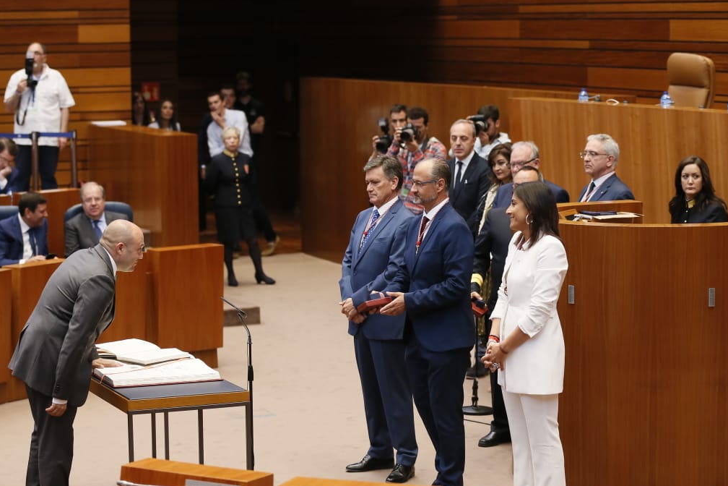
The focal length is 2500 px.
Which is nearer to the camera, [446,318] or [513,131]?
[446,318]

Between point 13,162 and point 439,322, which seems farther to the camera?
point 13,162

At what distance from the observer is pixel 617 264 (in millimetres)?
10316

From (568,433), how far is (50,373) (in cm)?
236

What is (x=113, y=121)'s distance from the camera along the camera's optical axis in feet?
72.1

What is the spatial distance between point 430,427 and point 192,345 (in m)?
4.78

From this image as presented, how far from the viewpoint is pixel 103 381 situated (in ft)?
32.5

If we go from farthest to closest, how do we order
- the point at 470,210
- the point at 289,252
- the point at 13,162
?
the point at 289,252
the point at 13,162
the point at 470,210

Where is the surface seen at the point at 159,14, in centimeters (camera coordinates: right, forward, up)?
(-226, 2762, 252)

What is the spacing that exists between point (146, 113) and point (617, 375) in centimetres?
1660

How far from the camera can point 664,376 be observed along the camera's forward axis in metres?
10.3

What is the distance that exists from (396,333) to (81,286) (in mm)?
1943

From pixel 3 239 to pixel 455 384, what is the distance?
5786mm

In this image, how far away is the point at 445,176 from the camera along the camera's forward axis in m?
10.6

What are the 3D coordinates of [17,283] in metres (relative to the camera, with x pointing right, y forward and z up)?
(-1.97, 14.18, -0.23)

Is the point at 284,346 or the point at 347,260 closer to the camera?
the point at 347,260

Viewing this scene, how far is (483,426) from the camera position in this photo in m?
12.9

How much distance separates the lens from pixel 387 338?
10.9 metres

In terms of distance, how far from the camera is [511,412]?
9.60m

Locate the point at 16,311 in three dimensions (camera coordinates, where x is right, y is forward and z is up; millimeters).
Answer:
(-1975, 14189, -388)

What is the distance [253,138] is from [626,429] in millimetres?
14181

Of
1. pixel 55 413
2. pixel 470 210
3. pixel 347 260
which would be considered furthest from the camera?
pixel 470 210

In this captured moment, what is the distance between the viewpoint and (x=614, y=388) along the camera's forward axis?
1041cm
